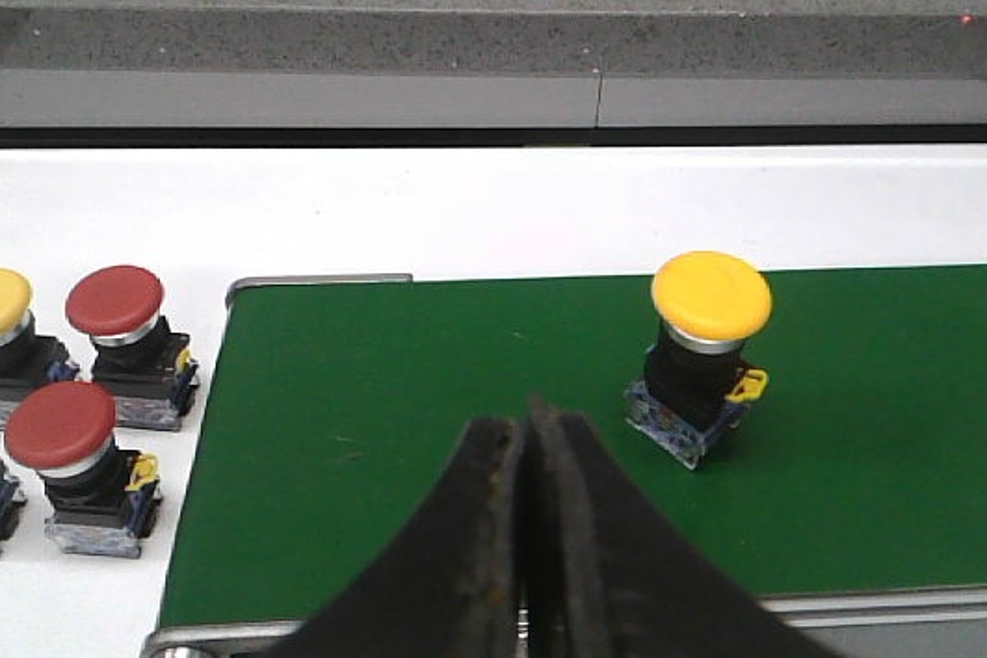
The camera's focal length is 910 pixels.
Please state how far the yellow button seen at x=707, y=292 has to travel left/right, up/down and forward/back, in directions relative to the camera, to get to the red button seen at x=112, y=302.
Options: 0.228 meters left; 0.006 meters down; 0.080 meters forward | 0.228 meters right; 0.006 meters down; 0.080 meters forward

0.228 meters left; 0.006 meters down; 0.080 meters forward

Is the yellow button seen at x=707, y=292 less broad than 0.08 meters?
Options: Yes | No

Yes

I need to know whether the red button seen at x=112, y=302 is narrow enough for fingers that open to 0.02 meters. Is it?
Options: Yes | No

No

